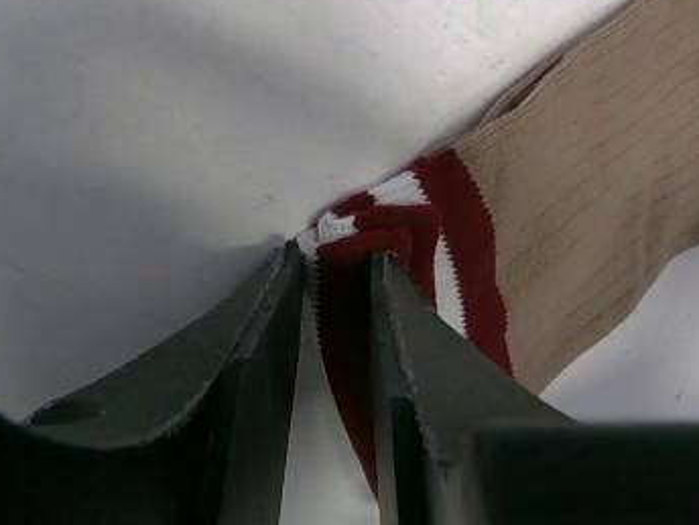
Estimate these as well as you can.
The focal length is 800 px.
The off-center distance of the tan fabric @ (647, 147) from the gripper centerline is 8 cm right.
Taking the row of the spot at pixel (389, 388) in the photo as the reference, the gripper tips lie above it.
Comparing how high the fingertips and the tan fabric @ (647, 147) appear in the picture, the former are lower.
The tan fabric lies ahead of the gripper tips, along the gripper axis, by 6 cm.
